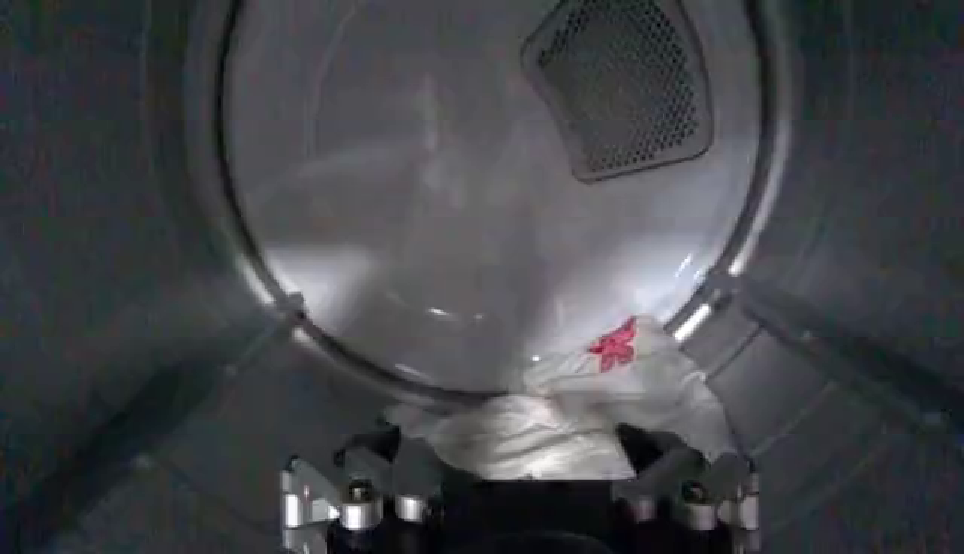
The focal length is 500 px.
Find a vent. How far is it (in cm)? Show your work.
Location: (610, 54)
Opposite edges: (546, 99), (701, 62)
Apparent size = √((701 − 546)² + (99 − 62)²) = 159 px
Actual size ≈ 15.9 cm
Depth = focal length × actual size ÷ apparent size = 500 × 15.9 ÷ 159 = 50.0 cm
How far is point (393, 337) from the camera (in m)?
0.594
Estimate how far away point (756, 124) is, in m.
0.512
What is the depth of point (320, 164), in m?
0.537
